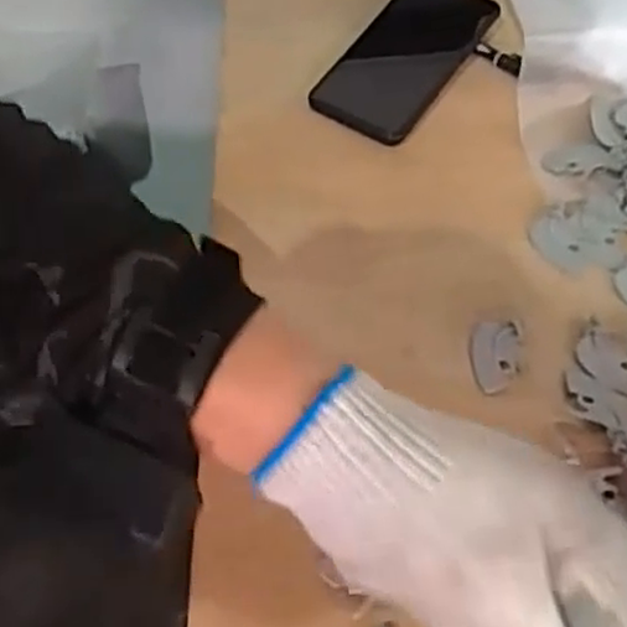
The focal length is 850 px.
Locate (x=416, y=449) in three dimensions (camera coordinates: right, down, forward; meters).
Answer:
(0.035, 0.046, 0.319)

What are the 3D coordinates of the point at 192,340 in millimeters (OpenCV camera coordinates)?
(-46, 8, 322)

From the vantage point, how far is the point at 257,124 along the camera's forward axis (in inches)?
23.13

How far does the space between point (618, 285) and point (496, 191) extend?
96mm

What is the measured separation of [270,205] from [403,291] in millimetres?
104

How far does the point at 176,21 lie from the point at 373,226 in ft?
1.391

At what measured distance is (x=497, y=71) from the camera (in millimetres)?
628

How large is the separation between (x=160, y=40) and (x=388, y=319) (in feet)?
1.661

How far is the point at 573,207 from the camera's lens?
1.857 feet

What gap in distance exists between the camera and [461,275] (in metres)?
0.529

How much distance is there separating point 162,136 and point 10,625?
59.1 cm

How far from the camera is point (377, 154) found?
58.7 cm

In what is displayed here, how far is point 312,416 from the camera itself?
320 millimetres

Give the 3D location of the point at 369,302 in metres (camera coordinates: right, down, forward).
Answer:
(0.032, -0.009, 0.515)

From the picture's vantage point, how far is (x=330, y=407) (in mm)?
320

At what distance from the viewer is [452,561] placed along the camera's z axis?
313 millimetres

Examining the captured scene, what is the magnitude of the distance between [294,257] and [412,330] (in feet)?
0.276

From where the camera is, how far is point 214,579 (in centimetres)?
42.6

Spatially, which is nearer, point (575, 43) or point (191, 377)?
point (191, 377)
